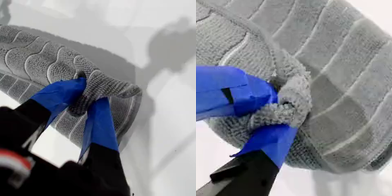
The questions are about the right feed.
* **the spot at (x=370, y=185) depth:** 8.3in.
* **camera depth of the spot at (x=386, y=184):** 8.1in.
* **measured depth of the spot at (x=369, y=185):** 8.3in.
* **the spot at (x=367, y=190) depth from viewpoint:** 8.4in.
